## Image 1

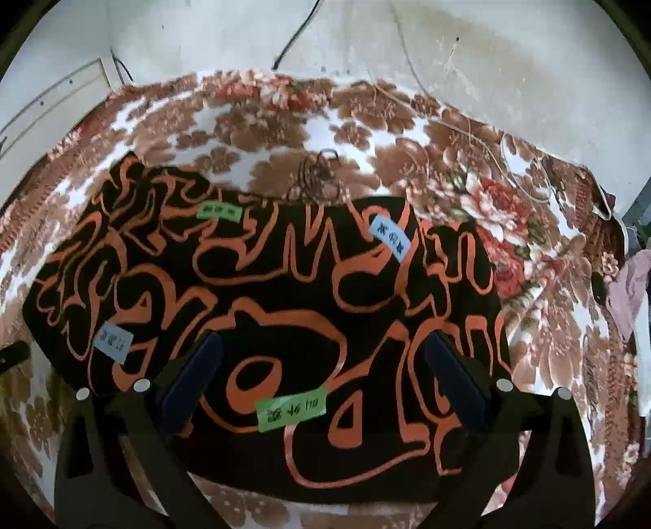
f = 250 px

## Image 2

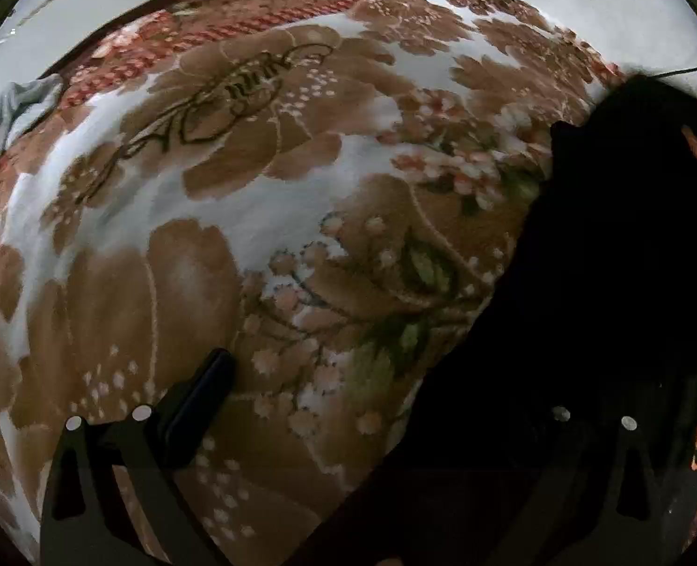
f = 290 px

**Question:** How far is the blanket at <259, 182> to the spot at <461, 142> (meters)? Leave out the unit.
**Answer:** 0.131

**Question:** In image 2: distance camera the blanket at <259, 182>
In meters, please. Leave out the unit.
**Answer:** 0.136

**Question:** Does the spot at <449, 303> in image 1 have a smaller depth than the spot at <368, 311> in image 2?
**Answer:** no

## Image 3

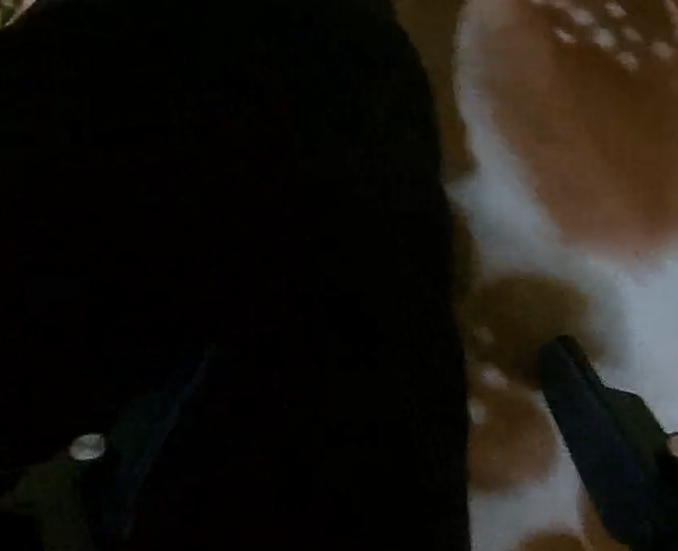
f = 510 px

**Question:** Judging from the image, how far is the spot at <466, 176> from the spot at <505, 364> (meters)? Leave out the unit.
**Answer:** 0.047

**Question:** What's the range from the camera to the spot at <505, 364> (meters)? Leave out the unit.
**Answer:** 0.115

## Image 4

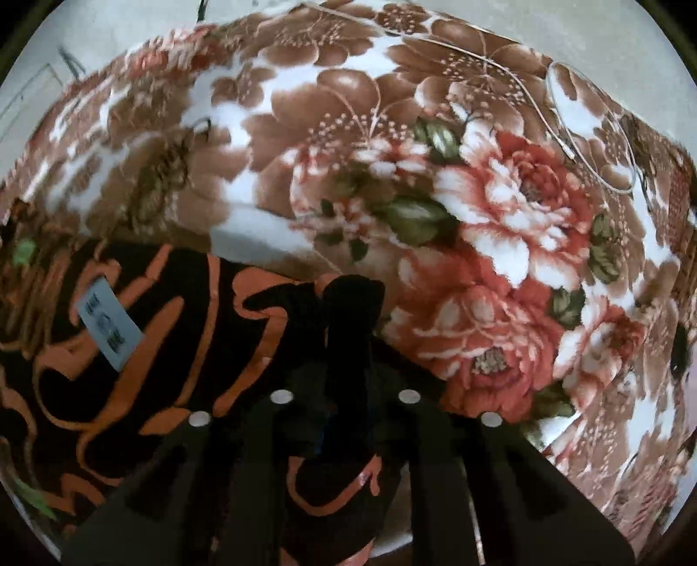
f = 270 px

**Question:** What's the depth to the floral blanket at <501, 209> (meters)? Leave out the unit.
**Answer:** 0.201

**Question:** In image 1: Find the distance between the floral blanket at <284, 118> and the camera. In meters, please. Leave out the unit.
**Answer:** 0.468

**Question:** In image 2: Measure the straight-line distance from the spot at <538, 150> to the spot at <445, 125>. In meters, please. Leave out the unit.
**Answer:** 0.087

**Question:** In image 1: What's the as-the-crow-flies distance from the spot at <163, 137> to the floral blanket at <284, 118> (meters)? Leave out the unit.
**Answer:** 0.279

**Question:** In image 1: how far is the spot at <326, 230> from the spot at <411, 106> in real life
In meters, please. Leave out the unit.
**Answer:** 0.479

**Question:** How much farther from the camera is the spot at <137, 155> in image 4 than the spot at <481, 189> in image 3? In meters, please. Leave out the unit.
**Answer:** 0.099

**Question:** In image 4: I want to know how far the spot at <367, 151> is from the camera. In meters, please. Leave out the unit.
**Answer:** 0.215

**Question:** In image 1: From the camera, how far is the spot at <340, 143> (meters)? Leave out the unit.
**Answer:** 0.438

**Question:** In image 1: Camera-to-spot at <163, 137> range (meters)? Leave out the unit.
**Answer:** 0.418

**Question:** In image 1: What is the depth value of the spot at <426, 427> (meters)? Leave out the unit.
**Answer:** 0.154

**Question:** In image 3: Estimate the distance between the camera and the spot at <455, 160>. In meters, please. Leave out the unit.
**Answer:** 0.121

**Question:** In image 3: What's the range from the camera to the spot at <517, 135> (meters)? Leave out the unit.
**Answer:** 0.116

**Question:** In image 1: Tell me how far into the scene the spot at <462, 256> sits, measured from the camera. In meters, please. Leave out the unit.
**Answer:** 0.261

